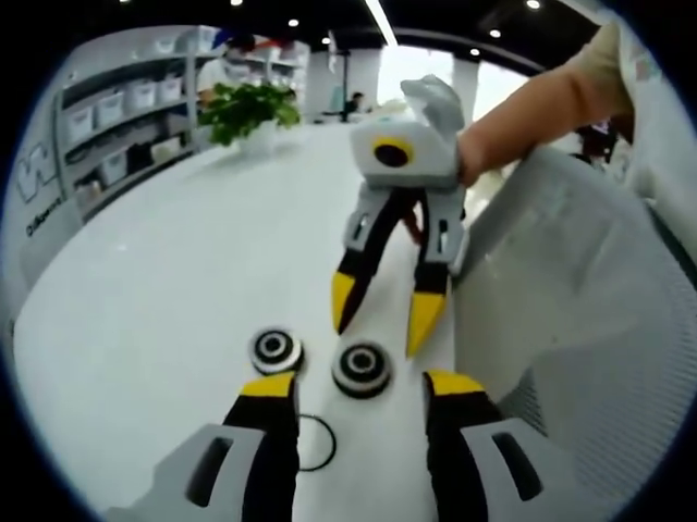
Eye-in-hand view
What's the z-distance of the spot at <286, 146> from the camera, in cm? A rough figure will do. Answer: Approx. 82cm.
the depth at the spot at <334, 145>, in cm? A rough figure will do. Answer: Approx. 82cm.
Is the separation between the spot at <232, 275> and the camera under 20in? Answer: Yes.
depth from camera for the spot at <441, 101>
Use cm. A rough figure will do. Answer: Approx. 11cm.
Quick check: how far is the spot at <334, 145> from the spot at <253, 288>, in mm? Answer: Approx. 775mm.
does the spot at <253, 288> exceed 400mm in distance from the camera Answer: No.
